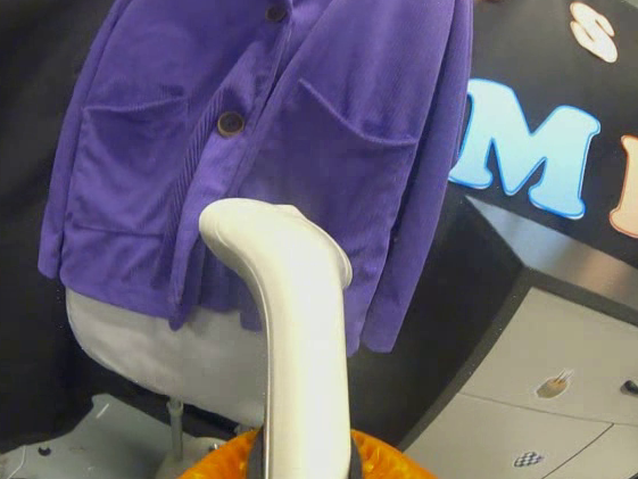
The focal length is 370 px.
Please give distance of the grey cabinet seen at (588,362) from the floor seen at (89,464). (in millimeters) Around 1344 mm.
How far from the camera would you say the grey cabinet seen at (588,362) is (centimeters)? Around 28.0 cm.
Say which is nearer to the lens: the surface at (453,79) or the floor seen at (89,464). The surface at (453,79).
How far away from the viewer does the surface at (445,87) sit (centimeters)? Around 28.2 cm.
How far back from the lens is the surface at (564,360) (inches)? Around 11.3 in.
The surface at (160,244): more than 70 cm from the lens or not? No.
